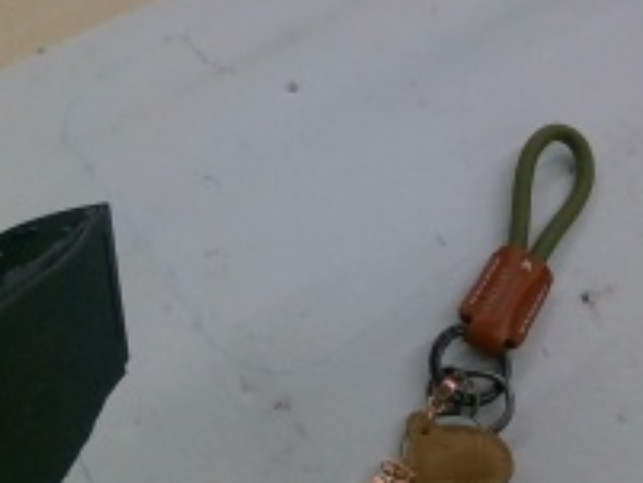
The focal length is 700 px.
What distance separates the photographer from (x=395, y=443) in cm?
22.7

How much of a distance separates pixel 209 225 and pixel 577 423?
0.500ft

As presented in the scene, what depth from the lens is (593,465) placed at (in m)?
0.218

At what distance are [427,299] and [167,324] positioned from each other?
93 millimetres

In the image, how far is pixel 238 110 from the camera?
1.008 feet

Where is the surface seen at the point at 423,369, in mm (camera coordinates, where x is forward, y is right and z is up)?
(239, 36, -44)

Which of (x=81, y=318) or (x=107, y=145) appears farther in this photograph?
(x=107, y=145)

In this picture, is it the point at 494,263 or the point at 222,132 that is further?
the point at 222,132

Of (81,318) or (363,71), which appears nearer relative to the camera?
(81,318)

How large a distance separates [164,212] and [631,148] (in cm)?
19.4

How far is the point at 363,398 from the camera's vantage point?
0.774 ft

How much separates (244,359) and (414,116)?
12.7 cm

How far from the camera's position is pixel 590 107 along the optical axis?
0.966 ft

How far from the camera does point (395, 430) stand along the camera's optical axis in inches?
9.03

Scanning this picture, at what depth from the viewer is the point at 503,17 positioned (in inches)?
12.91

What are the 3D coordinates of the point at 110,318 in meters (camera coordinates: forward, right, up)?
(0.087, -0.025, -0.009)

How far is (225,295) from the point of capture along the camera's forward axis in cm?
26.0

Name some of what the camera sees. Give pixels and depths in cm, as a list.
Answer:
- keychain (491,366): 23.6 cm
